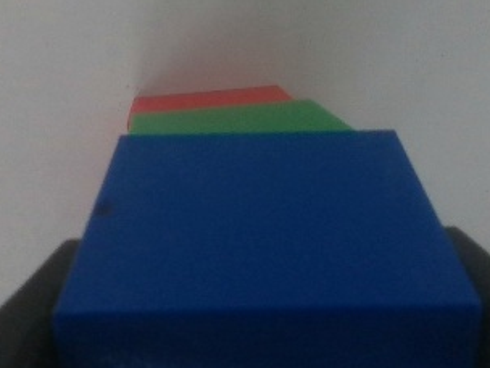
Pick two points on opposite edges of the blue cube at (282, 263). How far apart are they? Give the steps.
Physical size ≈ 5.5 cm
Edges: (74, 263), (460, 263)
Size in the image = 460 - 74 = 386 px
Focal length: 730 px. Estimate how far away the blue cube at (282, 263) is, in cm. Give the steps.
Distance = focal length * physical size / size in the image = 730 * 5.5 / 386 = 10.4 cm
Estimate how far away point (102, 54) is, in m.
0.240
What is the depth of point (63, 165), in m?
0.242
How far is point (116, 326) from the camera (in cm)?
9.3
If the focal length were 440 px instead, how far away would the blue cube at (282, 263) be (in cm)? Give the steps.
Distance = focal length * physical size / size in the image = 440 * 5.5 / 386 = 6.3 cm
